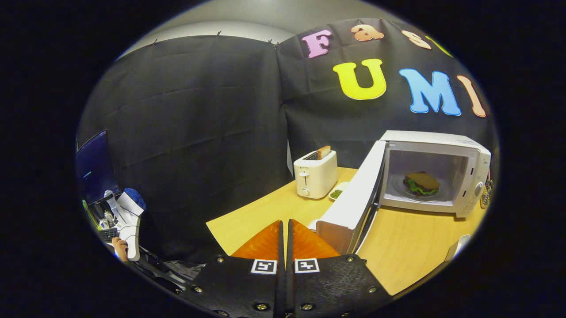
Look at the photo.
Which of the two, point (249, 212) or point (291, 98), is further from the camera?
Point (291, 98)
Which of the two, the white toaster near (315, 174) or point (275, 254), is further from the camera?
The white toaster near (315, 174)
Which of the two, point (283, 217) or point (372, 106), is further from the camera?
Point (372, 106)
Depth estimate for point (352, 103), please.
70.9 cm
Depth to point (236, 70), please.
72.9 cm
